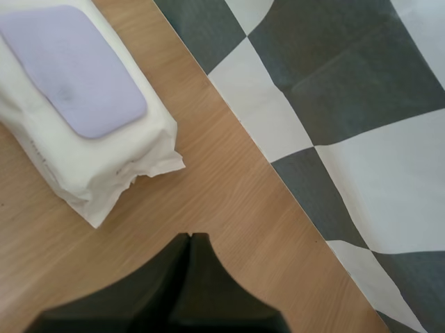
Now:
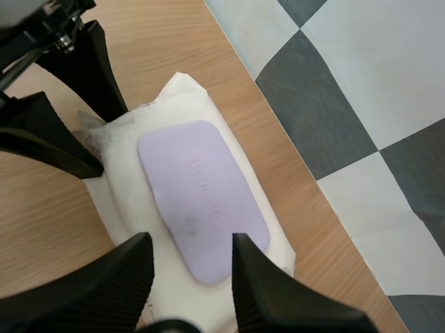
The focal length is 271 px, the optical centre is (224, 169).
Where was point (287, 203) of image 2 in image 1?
[179, 94]
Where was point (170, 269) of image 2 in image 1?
[53, 129]
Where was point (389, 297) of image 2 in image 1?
[271, 165]
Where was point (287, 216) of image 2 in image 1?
[180, 105]
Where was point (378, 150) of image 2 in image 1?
[246, 36]
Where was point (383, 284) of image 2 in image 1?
[266, 154]
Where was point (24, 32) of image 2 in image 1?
out of view
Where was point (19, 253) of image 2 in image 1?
out of view
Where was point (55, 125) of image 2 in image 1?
out of view
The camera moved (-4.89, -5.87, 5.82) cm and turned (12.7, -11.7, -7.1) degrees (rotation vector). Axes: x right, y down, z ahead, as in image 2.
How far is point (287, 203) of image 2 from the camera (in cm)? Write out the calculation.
Same point in image 1: (179, 94)
Lens distortion: small
With the camera's turn undone = (179, 94) rotated by (-12.7, 11.7, 7.1) degrees = (241, 155)
Disparity in y = 155 - 203 = -48 px
Pixels from centre = 155 - 169 = -14 px
Depth = (focal length · move down - pixels from centre · move ahead) / disparity = (271 · (-5.87) - (-14) · 5.82) / (-48) = (-1590.77 - (-81.48)) / (-48) = -1509.29 / (-48) = 31.4 cm
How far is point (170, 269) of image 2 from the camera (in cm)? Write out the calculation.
Same point in image 1: (53, 129)
Lens distortion: small
With the camera's turn undone = (53, 129) rotated by (-12.7, 11.7, 7.1) degrees = (126, 175)
Disparity in y = 175 - 269 = -94 px
Pixels from centre = 175 - 169 = 6 px
Depth = (focal length · move down - pixels from centre · move ahead) / disparity = (271 · (-5.87) - 6 · 5.82) / (-94) = (-1590.77 - 34.92) / (-94) = -1625.69 / (-94) = 17.3 cm
